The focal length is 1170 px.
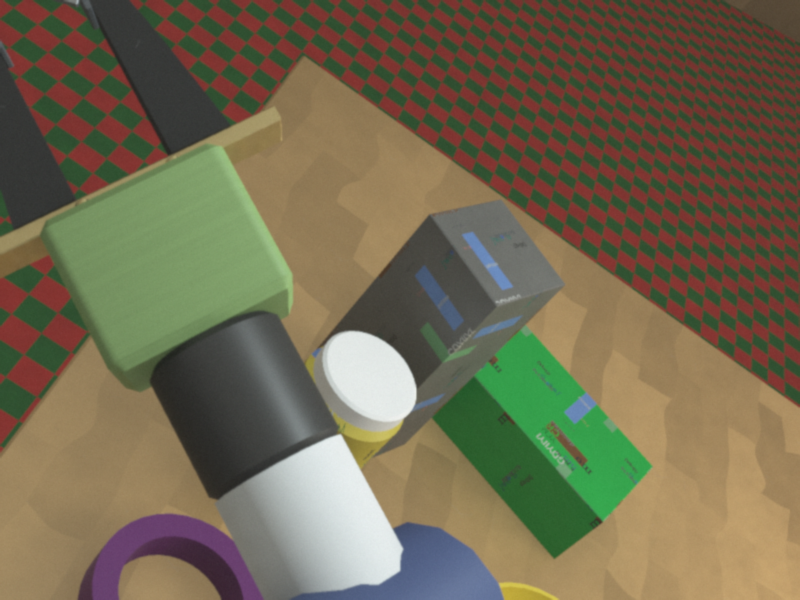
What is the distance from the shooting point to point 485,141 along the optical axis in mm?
2508

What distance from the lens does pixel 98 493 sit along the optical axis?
0.699 metres

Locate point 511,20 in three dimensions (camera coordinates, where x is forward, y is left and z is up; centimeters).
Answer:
(293.8, -28.1, 70.3)

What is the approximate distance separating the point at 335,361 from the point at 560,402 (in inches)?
10.78

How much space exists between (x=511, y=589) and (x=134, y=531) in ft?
0.827

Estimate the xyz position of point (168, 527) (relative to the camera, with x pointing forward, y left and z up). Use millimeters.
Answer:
(682, 135, -133)

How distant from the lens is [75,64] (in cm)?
194.9

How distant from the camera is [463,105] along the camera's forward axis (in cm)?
255.1

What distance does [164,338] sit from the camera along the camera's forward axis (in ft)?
1.263

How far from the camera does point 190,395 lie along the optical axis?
0.387m

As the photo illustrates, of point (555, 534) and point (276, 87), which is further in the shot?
point (276, 87)

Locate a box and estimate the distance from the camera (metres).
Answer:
[453, 301], 0.708 metres

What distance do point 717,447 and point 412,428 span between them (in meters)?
0.379

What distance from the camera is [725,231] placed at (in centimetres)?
285.6

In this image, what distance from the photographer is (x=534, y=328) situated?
1038 millimetres

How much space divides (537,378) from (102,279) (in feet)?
1.811

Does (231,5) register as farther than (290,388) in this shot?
Yes

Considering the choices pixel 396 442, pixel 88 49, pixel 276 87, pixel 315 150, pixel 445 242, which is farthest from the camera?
pixel 276 87
